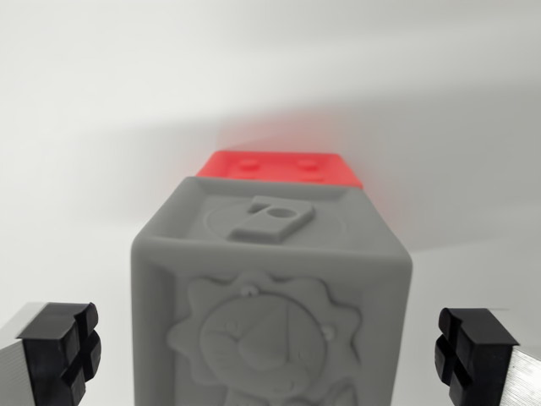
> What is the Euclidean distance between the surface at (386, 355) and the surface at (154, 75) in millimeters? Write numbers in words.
One hundred forty-one millimetres.
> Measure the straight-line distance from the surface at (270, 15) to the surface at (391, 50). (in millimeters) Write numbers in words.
Fifty millimetres.
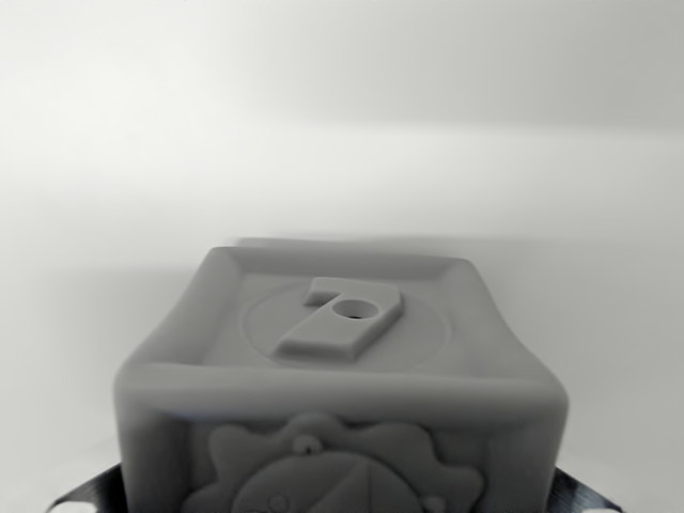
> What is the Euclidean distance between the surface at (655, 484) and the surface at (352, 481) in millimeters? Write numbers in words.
One hundred two millimetres.
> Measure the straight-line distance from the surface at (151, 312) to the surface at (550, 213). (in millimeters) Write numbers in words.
Eighty-nine millimetres.
